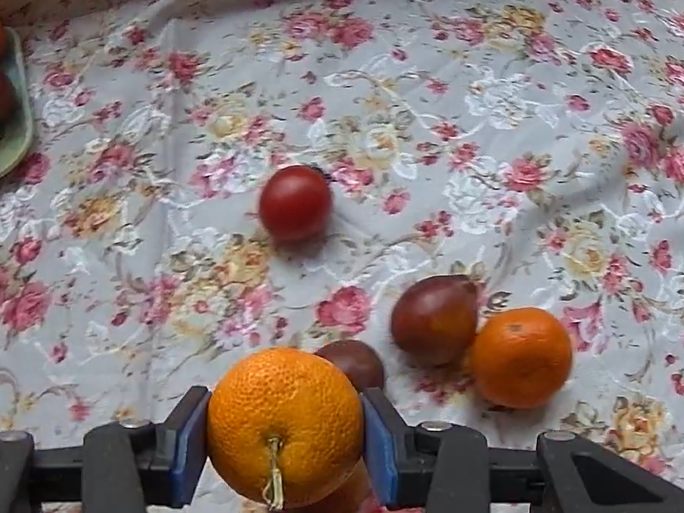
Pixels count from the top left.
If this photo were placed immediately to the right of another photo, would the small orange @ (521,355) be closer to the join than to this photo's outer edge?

no

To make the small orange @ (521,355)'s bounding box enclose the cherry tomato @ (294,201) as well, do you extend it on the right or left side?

left

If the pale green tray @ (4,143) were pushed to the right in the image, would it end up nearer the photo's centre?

yes

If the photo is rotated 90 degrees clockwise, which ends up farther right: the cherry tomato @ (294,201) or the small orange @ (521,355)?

the cherry tomato

